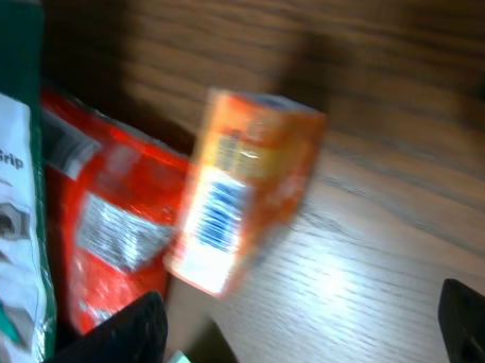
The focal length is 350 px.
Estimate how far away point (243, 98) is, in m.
0.113
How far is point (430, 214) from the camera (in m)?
0.148
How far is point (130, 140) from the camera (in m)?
0.170
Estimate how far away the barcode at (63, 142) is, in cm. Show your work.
Real size ≈ 2.1 cm
Edge pixels: (50, 163), (74, 126)
Size in the image = sqrt((74 - 50)^2 + (163 - 126)^2) = 44 px
Depth = focal length * real size / size in the image = 350 * 2.1 / 44 = 16.7 cm
